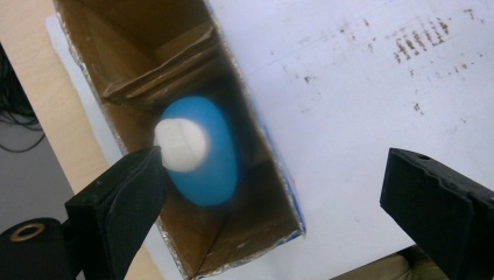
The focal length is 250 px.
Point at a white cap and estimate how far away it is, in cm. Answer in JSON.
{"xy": [181, 137], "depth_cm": 14.6}
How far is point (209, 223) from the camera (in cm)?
25.8
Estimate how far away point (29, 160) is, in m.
1.137
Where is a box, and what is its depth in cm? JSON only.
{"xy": [148, 47], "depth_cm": 32.6}
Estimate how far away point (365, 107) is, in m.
0.328
